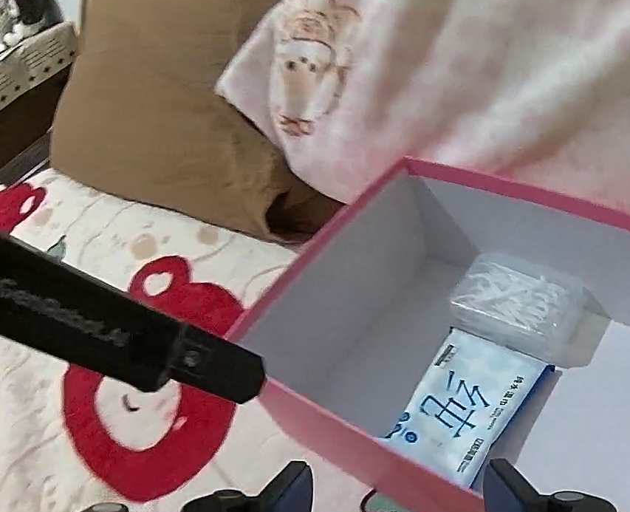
> Report the point-to-point distance between the spot at pixel (622, 53) and the spot at pixel (67, 4). In millimetres, please. No need to be exact.
Approximately 1521 mm.
> Work out how far the spot at pixel (425, 482) is from the camera's viewpoint. In millimetres, please. No need to be exact.
Maybe 247 mm.
> Find the distance between the spot at pixel (622, 53) and the camera. In millimetres, please. No need to be exact.
The spot at pixel (622, 53) sits about 293 mm away.
